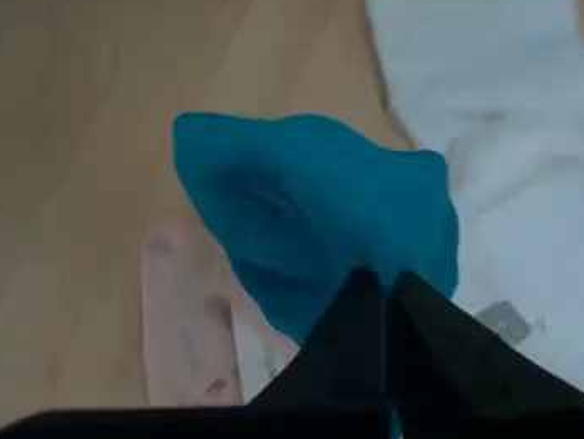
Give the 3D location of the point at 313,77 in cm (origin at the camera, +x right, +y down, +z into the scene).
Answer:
(1.2, -7.7, 29.2)

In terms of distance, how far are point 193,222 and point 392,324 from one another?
0.20 meters

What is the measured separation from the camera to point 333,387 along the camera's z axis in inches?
2.44

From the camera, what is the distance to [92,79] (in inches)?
11.06

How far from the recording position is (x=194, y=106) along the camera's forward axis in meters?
0.28

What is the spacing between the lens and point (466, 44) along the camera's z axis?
0.30 m

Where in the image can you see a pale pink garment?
(181, 319)

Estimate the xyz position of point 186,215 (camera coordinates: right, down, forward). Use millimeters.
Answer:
(-52, -2, 276)

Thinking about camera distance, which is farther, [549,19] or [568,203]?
[549,19]

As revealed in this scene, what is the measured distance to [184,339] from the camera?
268 millimetres

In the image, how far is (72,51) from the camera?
0.926ft

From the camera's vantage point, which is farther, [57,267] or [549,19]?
[549,19]

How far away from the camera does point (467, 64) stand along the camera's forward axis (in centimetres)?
29.5

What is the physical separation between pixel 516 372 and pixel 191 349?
22.1 cm

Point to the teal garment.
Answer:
(342, 205)

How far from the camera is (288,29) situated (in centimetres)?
29.4

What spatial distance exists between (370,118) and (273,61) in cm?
6.0

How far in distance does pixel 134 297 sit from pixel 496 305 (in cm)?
17.5

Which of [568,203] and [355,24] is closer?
[568,203]
